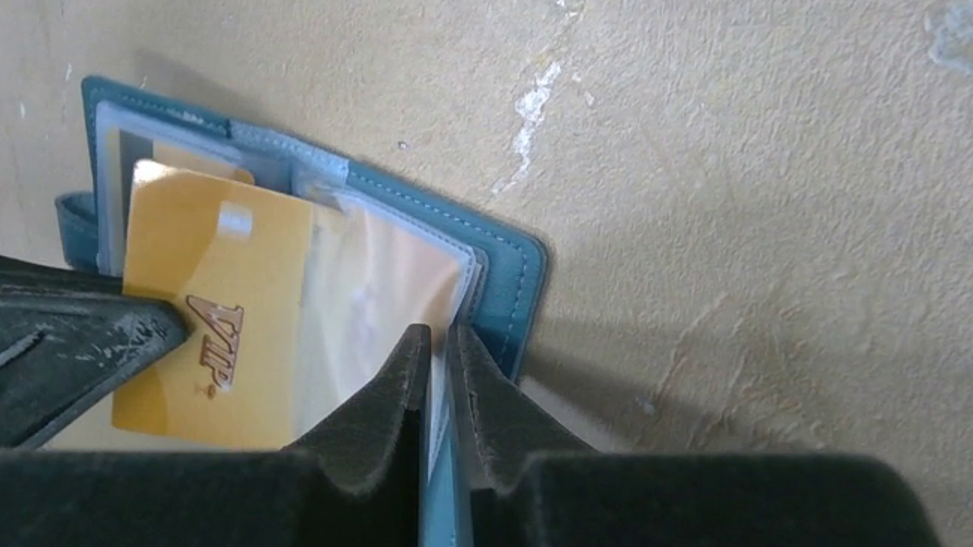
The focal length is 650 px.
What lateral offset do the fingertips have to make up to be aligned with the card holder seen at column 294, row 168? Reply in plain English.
3.8 centimetres left, more or less.

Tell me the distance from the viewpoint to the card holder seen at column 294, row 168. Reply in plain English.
Roughly 17.0 centimetres from the viewpoint.

